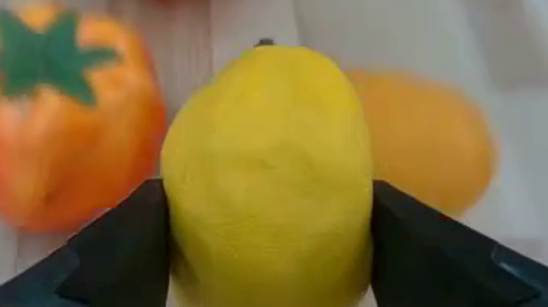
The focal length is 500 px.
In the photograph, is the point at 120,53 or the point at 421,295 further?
the point at 120,53

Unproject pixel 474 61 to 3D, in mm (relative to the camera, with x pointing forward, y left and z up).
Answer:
(265, -101, 47)

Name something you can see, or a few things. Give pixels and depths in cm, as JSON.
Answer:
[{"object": "yellow lemon", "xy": [269, 200], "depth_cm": 9.2}]

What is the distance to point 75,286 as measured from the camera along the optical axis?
2.42 inches

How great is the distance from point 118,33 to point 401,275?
12.8 cm

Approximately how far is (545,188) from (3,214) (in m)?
0.222

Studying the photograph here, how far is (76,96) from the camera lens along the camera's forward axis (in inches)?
5.87

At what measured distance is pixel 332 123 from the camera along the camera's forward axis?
3.96 inches

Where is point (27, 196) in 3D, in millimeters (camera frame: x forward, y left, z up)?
(148, 76, -13)

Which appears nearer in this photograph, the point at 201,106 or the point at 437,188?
the point at 201,106

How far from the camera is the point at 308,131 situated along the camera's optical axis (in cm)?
9.8

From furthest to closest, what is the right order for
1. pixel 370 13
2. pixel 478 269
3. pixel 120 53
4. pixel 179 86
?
1. pixel 370 13
2. pixel 179 86
3. pixel 120 53
4. pixel 478 269

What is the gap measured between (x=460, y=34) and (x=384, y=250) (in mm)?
208

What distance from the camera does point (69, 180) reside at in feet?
0.496

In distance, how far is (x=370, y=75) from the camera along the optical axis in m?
0.190

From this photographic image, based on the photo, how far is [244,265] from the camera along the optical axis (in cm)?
9.1

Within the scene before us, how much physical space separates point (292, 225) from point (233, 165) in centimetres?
1.5

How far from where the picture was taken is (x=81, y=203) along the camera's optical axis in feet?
0.520
